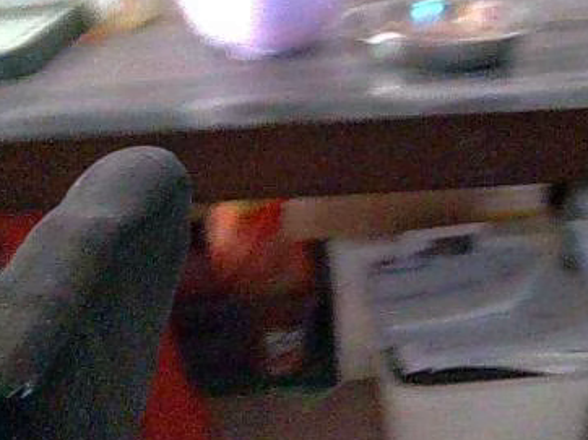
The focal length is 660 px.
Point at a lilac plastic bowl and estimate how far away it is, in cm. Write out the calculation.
Position in the image: (259, 8)
Opposite edges: (181, 8), (341, 8)
Size in pixels = 341 - 181 = 160 px
Physical size ≈ 13.1 cm
Distance = focal length * physical size / size in pixels = 660 * 13.1 / 160 = 54.0 cm
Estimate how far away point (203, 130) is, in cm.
45.6
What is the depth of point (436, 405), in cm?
92.2
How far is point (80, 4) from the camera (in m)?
0.645
